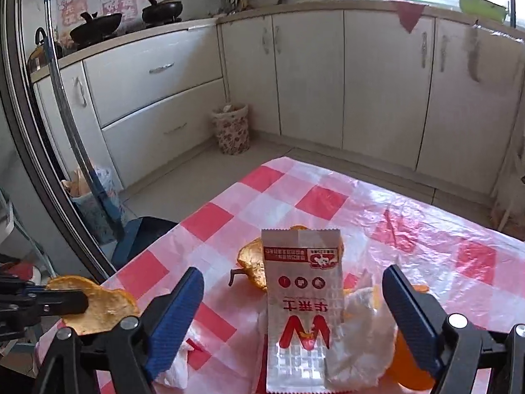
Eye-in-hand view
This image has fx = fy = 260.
Question: Find the true width of the patterned wastebasket seen at (232, 129). Use cm. Roughly is fine. Digits only.
Answer: 20

Question: What's the camera depth reading for the desk cover seen at (438, 232)? Use cm. Roughly is fine. Digits only.
Answer: 28

Question: I'd like the distance from the camera to the patterned wastebasket seen at (232, 129). Use cm. Roughly is fine. Digits only.
Answer: 130

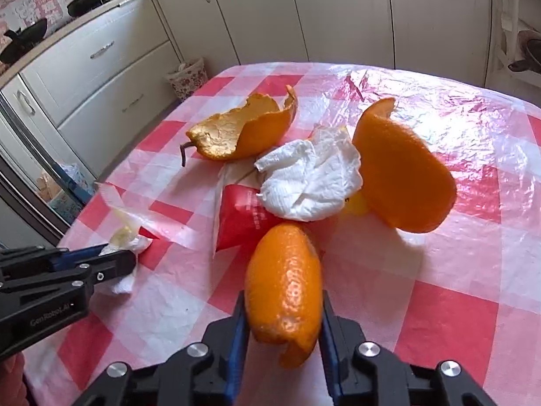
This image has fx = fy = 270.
Question: Find the true width of the white napkin seen at (312, 181). Use cm. Roughly is fine. Digits only.
Answer: 6

Question: What's the camera depth reading for the red wrapper seen at (240, 216)? Use cm. Roughly is fine. Digits only.
Answer: 16

Question: I'd like the distance from the camera to the white napkin seen at (312, 181). Use cm. Roughly is fine. Digits only.
Answer: 15

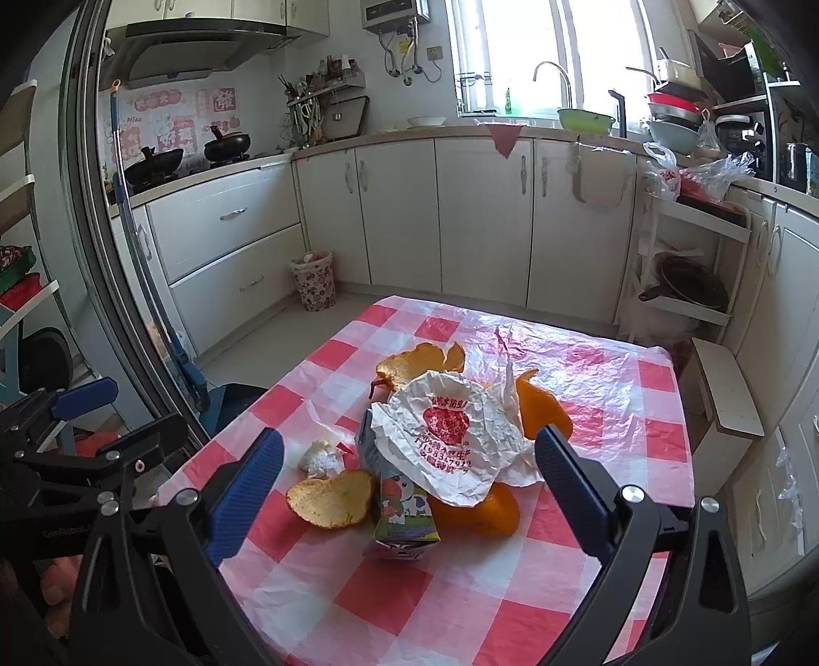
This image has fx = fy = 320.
Question: Find the true width of the bin seen at (314, 279). Use cm. Roughly is fine. Digits only.
Answer: 20

Question: What's the camera depth reading for the tissue seen at (320, 456)? Use cm. Roughly is fine. Digits only.
Answer: 27

Question: I'd like the distance from the camera to the wrapper seen at (450, 436). Use cm. Roughly is fine. Digits only.
Answer: 26

